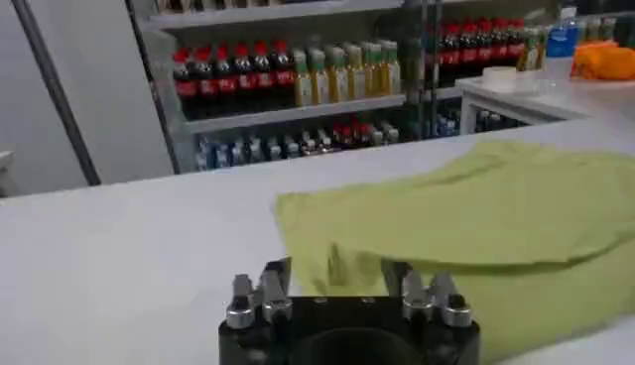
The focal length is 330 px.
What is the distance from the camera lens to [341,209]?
1.381 feet

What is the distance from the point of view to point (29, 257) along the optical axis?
392 millimetres

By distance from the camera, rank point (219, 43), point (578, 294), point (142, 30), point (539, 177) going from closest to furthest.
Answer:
point (578, 294)
point (539, 177)
point (142, 30)
point (219, 43)

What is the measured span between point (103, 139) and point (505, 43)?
2.01 metres

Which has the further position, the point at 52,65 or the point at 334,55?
the point at 52,65

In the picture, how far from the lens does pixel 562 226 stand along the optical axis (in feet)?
1.14

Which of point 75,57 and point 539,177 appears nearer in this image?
point 539,177

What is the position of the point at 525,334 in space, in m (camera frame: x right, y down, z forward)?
(0.152, 0.109, 0.238)

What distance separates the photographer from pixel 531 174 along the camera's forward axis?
46.1 cm

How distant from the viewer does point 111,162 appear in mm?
1818

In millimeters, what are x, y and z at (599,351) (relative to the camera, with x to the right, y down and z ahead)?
(192, 113, 223)

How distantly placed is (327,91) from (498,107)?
603mm

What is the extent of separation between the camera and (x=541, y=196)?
405 millimetres

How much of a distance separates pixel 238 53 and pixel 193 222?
37.08 inches

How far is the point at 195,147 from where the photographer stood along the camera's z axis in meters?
1.56

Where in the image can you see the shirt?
(477, 218)

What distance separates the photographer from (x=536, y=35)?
135.7 centimetres

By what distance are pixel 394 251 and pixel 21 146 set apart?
2.15 meters
